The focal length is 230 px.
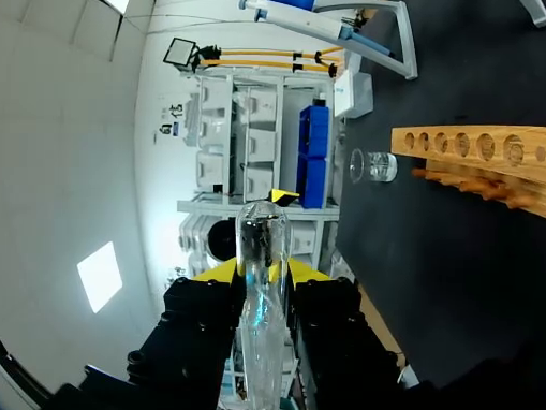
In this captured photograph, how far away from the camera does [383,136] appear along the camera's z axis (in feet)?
1.461

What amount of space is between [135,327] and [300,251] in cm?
247.9

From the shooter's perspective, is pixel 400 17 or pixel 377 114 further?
pixel 377 114

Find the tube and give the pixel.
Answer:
(263, 238)

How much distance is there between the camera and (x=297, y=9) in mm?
212

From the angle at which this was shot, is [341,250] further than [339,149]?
No

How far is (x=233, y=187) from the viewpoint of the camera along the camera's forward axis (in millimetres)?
2222

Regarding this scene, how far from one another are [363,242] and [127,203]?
2.598 m

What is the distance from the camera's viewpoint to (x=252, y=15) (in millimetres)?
1898

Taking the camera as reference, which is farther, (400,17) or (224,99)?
(224,99)

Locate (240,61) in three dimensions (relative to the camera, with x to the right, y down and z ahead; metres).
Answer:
(-0.239, -1.077, 1.454)

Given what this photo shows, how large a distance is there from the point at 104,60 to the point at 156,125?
39.21 inches

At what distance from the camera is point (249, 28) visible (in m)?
1.943

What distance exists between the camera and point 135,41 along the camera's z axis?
1746 millimetres

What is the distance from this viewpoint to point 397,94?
1.191ft

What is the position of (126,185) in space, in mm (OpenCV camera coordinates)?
(-1697, -185, 2220)

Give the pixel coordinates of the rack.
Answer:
(485,152)

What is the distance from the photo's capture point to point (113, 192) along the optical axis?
6.538ft

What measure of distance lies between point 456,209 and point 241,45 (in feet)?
8.352
